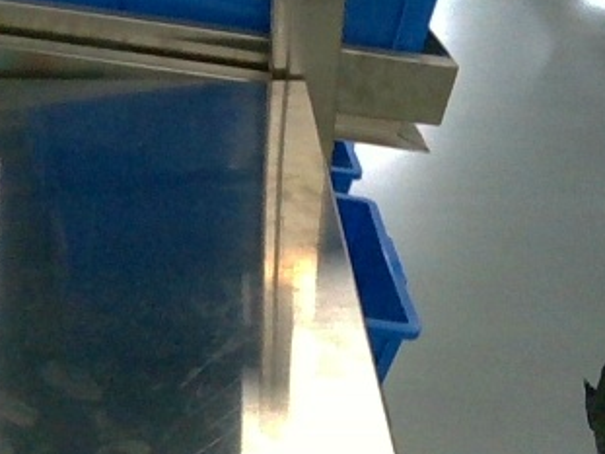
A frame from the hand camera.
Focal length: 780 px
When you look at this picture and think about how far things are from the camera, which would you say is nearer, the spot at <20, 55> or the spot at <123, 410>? The spot at <123, 410>
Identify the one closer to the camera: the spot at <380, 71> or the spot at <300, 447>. The spot at <300, 447>
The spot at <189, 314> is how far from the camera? 44.3 centimetres
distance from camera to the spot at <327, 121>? 77.5 centimetres
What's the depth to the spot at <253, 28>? 81.3 centimetres
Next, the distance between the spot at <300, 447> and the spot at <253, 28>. 54.7 centimetres
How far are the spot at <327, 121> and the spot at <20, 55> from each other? 30.8 centimetres
